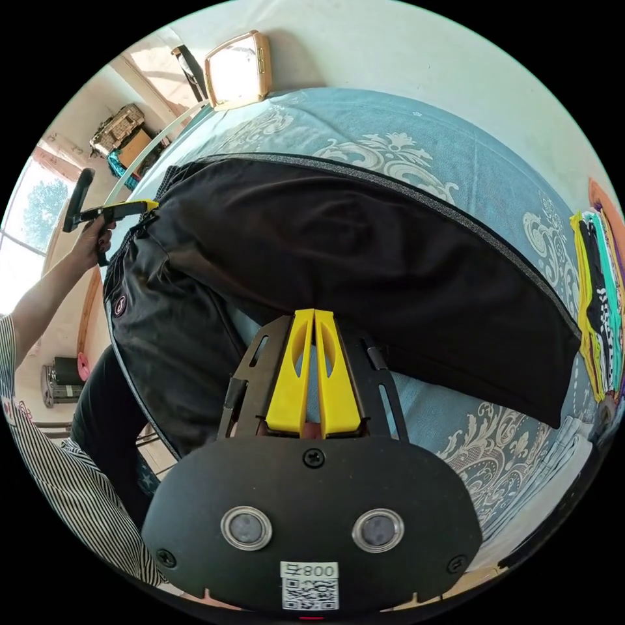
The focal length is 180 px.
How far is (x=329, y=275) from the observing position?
0.671 feet

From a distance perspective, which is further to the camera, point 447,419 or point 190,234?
point 190,234

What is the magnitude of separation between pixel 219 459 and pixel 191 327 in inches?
9.34

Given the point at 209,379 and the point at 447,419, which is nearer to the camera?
the point at 447,419

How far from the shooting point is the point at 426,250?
0.607ft

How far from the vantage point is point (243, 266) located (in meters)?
0.220

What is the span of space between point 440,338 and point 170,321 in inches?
14.52

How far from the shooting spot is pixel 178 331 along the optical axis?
0.231 metres

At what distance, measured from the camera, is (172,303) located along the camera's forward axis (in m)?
0.238

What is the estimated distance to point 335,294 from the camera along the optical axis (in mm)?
200

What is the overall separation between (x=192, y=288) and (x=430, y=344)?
1.030ft

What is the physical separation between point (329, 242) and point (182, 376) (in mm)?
274

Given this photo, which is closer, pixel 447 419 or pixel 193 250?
pixel 447 419

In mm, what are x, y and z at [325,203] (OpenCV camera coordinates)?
(14, -159, 220)

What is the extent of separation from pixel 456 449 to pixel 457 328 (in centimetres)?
14.8

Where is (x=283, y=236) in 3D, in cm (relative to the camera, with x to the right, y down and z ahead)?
(-4.1, -11.0, 22.2)

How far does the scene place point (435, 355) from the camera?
0.544 ft

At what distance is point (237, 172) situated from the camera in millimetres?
262

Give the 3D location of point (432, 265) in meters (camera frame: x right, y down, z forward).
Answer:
(0.135, -0.063, 0.179)

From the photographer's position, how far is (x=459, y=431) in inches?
5.86

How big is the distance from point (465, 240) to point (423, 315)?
0.129 meters
